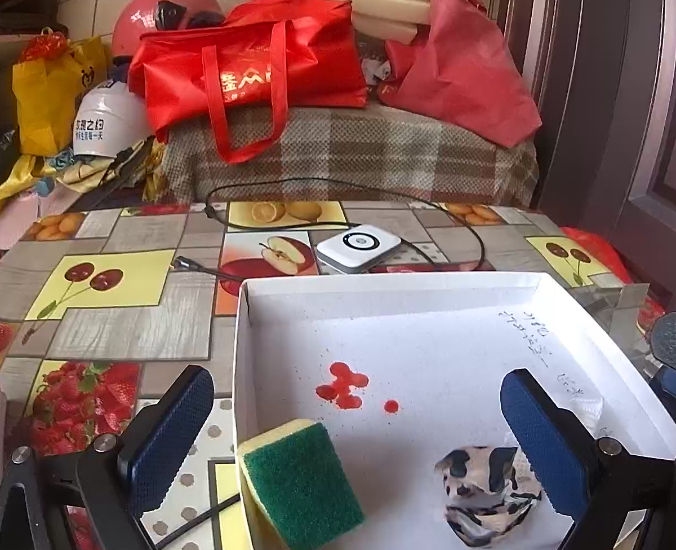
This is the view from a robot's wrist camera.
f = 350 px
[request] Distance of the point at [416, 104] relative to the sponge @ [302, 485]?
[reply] 635 millimeters
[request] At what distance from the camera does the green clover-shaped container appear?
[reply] The camera can't see the green clover-shaped container from here.
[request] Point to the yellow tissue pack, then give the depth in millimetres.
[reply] This photo doesn't show any yellow tissue pack.
